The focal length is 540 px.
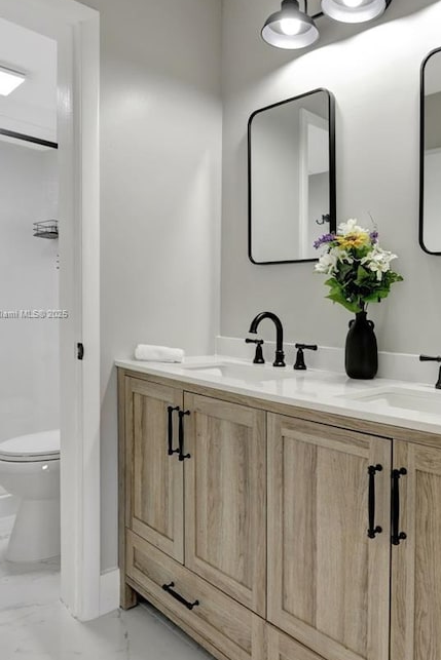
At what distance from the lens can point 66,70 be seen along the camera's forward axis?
6.78ft

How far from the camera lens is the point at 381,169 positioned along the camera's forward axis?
1846 millimetres

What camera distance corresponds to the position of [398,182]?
5.90ft

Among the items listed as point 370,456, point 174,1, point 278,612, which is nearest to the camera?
point 370,456

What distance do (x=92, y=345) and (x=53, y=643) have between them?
1.04m

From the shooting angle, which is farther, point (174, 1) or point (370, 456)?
point (174, 1)

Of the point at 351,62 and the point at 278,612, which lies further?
the point at 351,62

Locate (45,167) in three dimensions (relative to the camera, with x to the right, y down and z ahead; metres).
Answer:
(-1.04, -0.98, 3.32)

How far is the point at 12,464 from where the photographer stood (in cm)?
258

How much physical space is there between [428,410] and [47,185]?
265 centimetres

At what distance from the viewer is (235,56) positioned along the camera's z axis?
2.42 metres

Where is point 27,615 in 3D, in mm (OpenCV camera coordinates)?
(-720, 1072, 2138)

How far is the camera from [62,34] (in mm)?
2046

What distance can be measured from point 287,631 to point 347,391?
2.19 ft

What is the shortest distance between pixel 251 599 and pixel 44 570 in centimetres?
129

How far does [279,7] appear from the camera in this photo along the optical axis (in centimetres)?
222

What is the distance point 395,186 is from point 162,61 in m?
1.16

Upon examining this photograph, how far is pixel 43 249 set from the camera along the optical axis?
131 inches

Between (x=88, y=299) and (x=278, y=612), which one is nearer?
(x=278, y=612)

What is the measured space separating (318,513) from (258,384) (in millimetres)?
466

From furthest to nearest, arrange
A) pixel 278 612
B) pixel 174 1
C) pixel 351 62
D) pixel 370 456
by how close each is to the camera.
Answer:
pixel 174 1, pixel 351 62, pixel 278 612, pixel 370 456

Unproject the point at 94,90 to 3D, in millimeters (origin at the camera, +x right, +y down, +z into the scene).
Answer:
(-470, -899, 2051)

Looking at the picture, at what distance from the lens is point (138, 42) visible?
2195 mm
